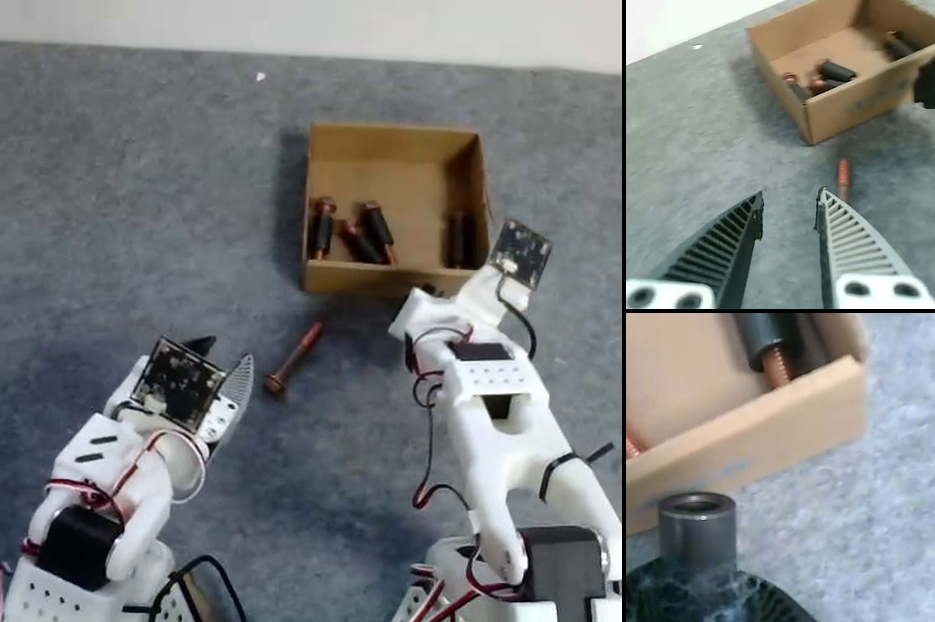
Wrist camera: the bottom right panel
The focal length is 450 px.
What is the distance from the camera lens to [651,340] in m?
0.163

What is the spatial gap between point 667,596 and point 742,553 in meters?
0.046

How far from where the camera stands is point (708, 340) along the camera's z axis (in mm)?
158

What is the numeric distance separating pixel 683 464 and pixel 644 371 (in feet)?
0.239

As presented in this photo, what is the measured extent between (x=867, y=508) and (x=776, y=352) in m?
0.054

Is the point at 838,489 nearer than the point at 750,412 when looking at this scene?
No

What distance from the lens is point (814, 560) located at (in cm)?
14.0

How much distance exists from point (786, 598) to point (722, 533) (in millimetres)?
24

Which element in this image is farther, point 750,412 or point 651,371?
point 651,371

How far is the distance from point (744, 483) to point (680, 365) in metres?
0.050

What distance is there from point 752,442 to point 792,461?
0.116ft

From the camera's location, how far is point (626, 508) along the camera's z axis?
119 mm

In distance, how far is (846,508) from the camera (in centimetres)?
14.1

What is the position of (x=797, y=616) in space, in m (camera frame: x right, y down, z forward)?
(0.004, 0.034, 0.104)

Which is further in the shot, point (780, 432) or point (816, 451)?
point (816, 451)

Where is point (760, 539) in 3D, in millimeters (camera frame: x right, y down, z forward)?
(-6, 23, 144)

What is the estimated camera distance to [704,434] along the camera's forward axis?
98 millimetres

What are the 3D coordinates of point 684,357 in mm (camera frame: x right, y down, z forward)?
(-34, -39, 159)

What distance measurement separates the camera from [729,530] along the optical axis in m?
0.103

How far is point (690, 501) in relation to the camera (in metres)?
0.110

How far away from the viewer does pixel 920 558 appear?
13.4 centimetres
